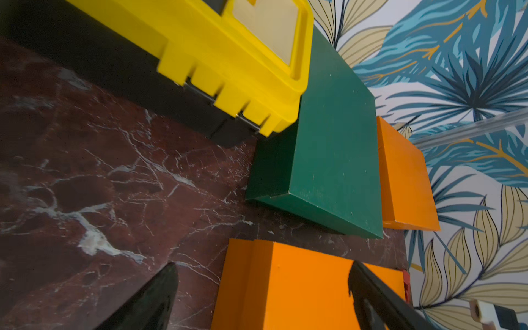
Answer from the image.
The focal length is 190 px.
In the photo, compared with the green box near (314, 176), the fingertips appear lower.
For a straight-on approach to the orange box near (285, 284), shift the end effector 2.4 cm to the right and 11.5 cm down.
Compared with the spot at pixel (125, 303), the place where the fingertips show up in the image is higher.
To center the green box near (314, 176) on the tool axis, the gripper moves 7.3 cm to the right and 4.8 cm down.
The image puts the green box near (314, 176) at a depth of 26.6 cm.
